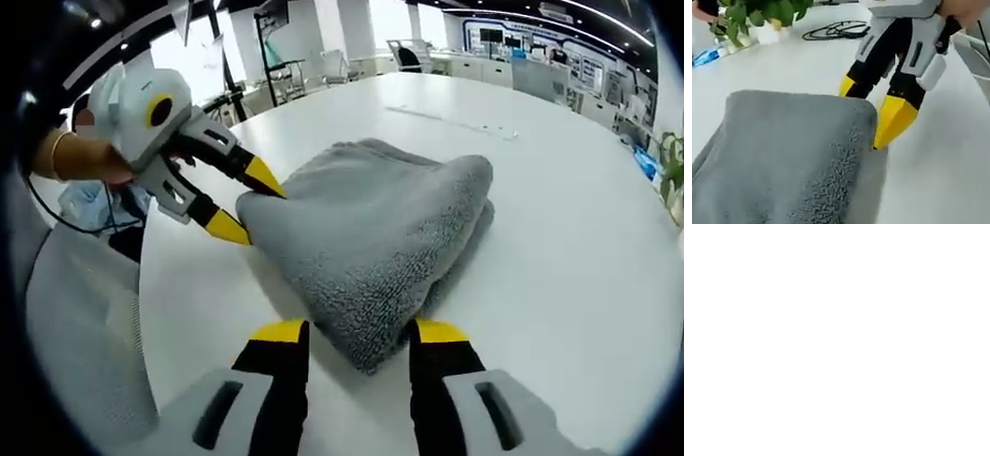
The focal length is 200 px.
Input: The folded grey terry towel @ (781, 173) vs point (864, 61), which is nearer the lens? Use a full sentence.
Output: Between the folded grey terry towel @ (781, 173) and point (864, 61), the one more in the foreground is the folded grey terry towel @ (781, 173).
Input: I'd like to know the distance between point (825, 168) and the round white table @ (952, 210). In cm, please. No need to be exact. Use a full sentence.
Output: A straight line from point (825, 168) to the round white table @ (952, 210) would be 12cm long.
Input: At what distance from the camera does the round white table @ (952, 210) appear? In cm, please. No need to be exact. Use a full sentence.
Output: The round white table @ (952, 210) has a depth from the camera of 14cm.
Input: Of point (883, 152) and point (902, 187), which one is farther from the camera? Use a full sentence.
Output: Between point (883, 152) and point (902, 187), the one that lies farther from the camera is point (883, 152).
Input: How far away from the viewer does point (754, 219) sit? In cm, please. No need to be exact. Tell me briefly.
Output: From the viewpoint of this photo, point (754, 219) is 12cm away.
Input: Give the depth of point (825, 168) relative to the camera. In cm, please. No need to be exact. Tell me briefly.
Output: Point (825, 168) has a depth from the camera of 14cm.
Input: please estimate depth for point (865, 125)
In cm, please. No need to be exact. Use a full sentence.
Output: The distance from the camera to point (865, 125) comes out to 18cm.
